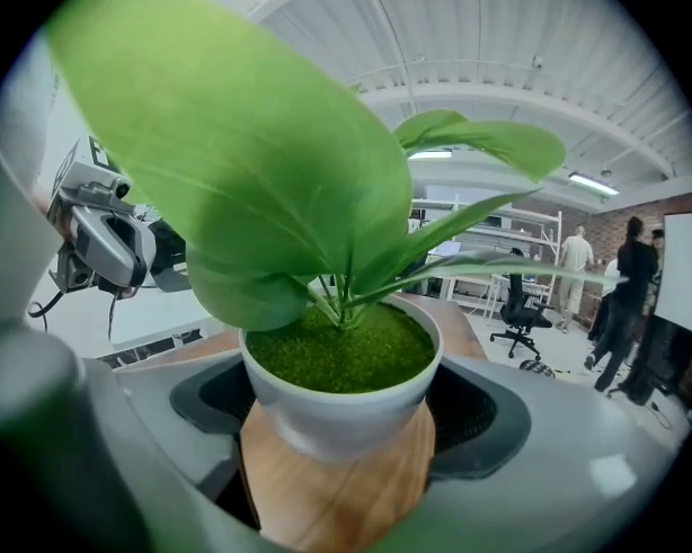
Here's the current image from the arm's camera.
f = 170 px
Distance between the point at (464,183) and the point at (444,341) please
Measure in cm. 372.6 centimetres
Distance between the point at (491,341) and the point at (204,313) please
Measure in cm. 265.3 centimetres
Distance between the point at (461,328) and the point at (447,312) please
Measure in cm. 13.7 centimetres
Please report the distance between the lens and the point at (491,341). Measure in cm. 169.0 centimetres
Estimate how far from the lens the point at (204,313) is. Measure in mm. 358 millimetres
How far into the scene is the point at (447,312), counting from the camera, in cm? 60.1 centimetres
